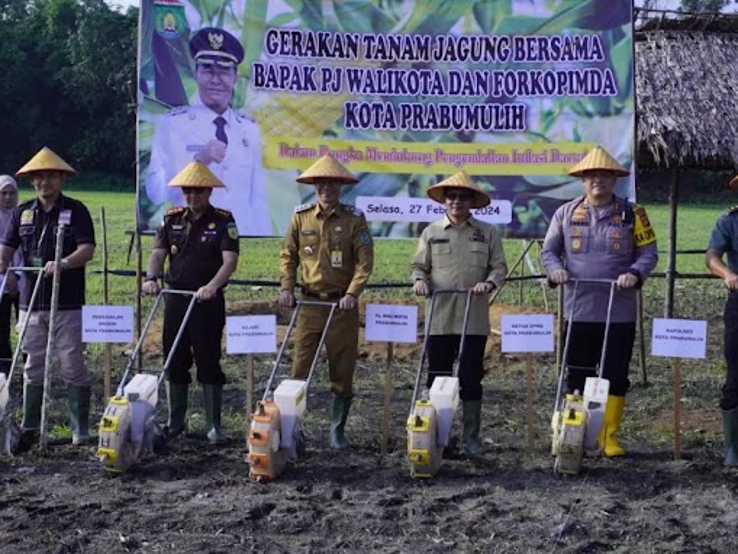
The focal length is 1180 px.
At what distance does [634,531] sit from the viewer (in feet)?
19.8

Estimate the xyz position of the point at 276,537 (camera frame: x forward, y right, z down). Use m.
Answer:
(6.00, -0.47, 1.32)

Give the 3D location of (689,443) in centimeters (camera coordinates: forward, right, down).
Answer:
(809, 220, 114)

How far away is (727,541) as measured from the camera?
19.3 ft

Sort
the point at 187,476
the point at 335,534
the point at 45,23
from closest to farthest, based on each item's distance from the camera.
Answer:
the point at 335,534 < the point at 187,476 < the point at 45,23

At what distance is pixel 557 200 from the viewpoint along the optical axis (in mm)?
9830

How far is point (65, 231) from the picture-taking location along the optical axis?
7.75 meters

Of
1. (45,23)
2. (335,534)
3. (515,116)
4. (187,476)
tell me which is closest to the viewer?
(335,534)

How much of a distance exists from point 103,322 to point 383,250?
15.2 m

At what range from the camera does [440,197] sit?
25.5 ft

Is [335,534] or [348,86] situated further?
[348,86]

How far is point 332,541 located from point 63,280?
116 inches

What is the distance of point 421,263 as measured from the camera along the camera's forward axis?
7.62 m

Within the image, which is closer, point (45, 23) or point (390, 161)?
point (390, 161)

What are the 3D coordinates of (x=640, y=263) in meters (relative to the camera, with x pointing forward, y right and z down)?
(7.37, 1.70, -0.09)

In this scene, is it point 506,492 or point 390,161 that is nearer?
point 506,492

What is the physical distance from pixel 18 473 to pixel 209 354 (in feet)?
4.71

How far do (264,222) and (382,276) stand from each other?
321 inches

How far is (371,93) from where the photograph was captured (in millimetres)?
9892

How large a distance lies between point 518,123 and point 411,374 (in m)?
2.54

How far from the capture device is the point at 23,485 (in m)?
6.93

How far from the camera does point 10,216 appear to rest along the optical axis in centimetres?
865

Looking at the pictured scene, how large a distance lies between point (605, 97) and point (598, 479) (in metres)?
3.91
